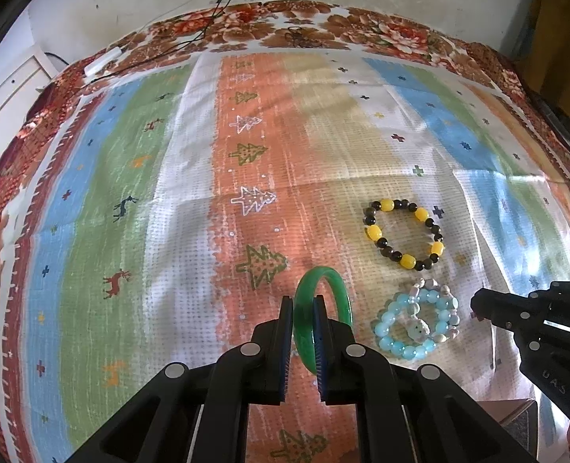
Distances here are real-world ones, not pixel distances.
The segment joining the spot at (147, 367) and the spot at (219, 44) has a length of 0.667 m.
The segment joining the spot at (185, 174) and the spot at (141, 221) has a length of 0.070 m.
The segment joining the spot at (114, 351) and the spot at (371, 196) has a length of 0.279 m.
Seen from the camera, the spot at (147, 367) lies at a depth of 0.144 m.
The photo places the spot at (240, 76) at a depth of 0.361 m.
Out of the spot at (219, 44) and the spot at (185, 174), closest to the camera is the spot at (185, 174).
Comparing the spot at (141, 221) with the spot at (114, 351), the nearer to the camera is the spot at (114, 351).
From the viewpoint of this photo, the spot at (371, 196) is 0.230 m away.
